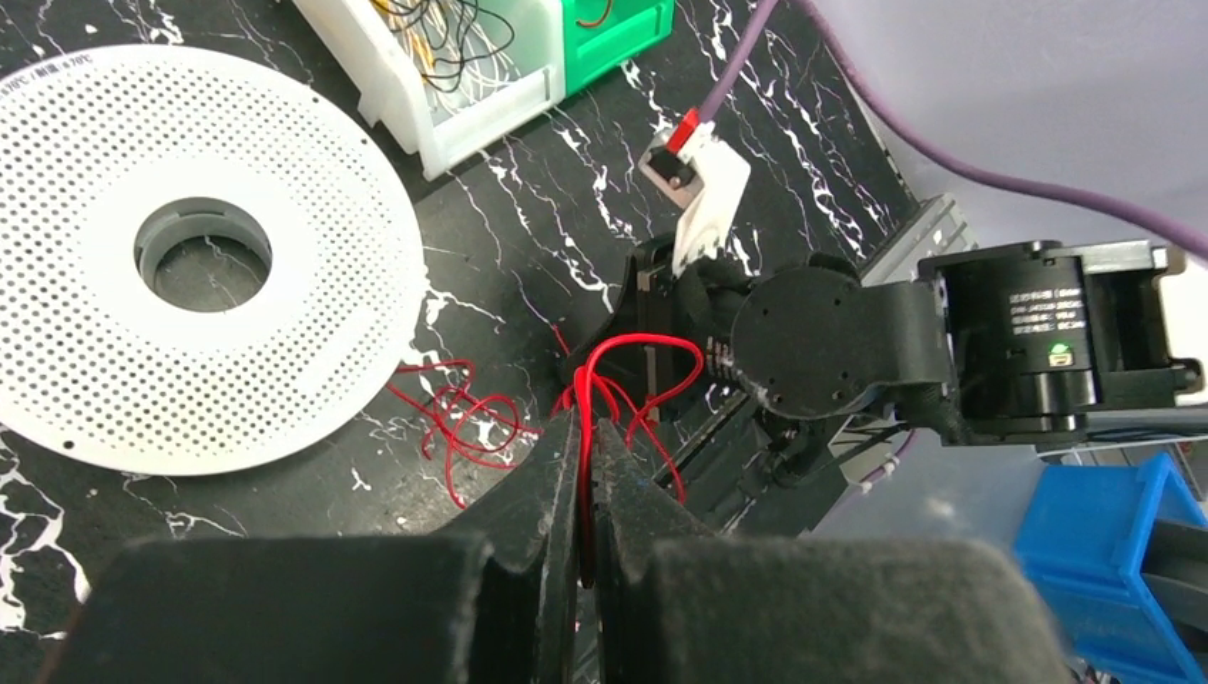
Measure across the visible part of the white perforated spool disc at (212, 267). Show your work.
True size ≈ 19.6 cm
Endpoints: (212, 53), (212, 472)
Apparent size = 472 − 53 = 419 px
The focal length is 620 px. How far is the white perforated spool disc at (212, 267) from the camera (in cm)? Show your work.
Distance from the camera = focal length × true size / apparent size = 620 × 19.6 / 419 = 29.0 cm
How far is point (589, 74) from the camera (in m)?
0.434
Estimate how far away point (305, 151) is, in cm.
30.5
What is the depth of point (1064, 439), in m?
0.251
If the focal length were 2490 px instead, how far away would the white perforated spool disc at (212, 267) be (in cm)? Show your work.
Distance from the camera = focal length × true size / apparent size = 2490 × 19.6 / 419 = 116.5 cm
